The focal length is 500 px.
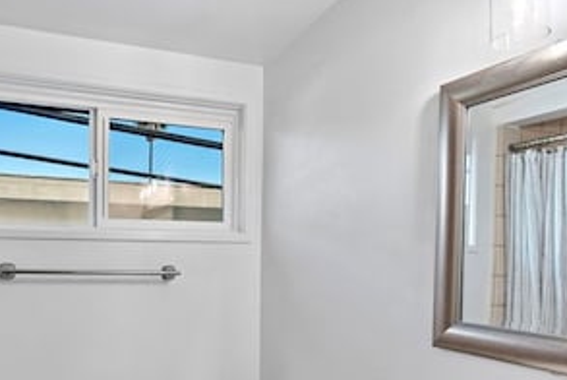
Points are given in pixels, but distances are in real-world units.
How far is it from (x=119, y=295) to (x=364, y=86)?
1.10m

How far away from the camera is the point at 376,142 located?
163cm

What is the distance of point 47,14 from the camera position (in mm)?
1660

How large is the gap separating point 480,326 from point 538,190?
12.9 inches

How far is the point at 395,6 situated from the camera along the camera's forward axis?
5.31ft

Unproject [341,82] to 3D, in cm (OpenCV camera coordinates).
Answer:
(16, -34, 180)

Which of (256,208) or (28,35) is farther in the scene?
(256,208)

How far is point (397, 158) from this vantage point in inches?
61.2

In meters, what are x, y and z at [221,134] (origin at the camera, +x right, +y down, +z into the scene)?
(-0.29, -0.23, 2.23)

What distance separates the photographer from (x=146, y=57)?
1961mm

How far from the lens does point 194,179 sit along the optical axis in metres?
2.13

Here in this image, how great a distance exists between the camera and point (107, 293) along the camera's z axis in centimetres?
175

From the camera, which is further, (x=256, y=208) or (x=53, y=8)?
(x=256, y=208)

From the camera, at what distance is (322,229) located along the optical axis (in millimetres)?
1806

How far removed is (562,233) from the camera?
119cm

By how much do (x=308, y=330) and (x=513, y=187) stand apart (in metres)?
0.83

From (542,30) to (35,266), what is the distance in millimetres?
1555

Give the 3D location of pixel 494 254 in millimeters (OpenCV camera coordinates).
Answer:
(468, 166, 1297)

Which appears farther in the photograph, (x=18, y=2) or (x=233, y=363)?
(x=233, y=363)

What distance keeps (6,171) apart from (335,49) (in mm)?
1247

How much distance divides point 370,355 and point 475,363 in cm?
34
